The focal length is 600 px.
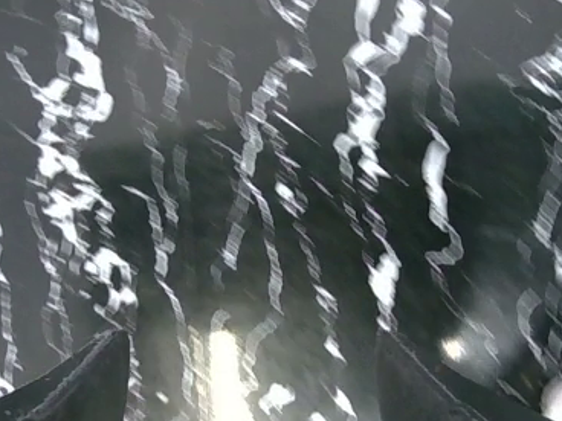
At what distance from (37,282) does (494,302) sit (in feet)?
1.02

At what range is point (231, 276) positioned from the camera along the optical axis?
1.287 ft

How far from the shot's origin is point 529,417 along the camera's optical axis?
91 millimetres

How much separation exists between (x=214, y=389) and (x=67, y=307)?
123 mm

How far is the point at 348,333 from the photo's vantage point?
14.64 inches

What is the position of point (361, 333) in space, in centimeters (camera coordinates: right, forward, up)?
(5.0, 37.0, -7.7)

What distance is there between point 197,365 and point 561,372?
0.22 m

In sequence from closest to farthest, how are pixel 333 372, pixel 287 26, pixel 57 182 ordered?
pixel 333 372 < pixel 287 26 < pixel 57 182

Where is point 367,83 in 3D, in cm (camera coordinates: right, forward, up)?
(5.3, 38.1, 7.8)

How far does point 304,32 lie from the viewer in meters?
0.39

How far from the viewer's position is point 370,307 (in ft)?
1.21

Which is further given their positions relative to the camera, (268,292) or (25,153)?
(25,153)

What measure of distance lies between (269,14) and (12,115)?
202 mm

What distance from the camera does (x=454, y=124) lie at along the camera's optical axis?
36.7cm

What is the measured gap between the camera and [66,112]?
43.0cm

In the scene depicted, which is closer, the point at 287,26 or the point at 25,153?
the point at 287,26

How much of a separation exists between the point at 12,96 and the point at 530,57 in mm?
352

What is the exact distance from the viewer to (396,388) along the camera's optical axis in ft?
0.42

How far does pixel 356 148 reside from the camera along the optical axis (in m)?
0.38

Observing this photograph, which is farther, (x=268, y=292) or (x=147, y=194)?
(x=147, y=194)

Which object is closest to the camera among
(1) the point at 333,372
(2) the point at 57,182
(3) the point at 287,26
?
(1) the point at 333,372

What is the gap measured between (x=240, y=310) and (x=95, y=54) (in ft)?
0.68

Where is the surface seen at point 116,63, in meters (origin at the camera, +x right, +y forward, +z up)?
(-0.115, 0.424, 0.102)
